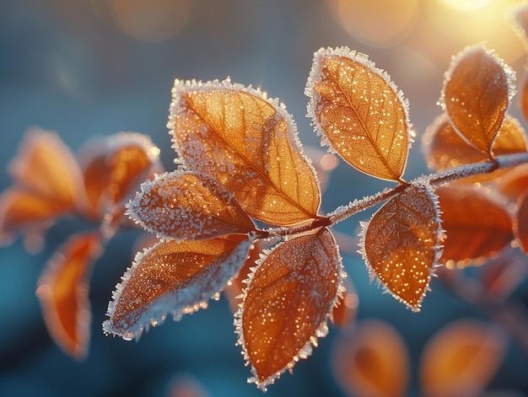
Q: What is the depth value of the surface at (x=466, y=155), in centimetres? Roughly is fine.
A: Looks like 19 cm.
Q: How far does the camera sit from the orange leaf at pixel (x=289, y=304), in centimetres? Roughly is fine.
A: Estimated at 14 cm.
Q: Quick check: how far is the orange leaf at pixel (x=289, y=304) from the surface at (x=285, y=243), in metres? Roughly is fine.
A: Somewhere around 0.01 m.
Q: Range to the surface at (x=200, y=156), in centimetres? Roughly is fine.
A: It's roughly 15 cm from the lens.
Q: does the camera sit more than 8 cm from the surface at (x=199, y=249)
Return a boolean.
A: True
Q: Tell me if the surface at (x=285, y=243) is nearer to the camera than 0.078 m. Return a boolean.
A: False
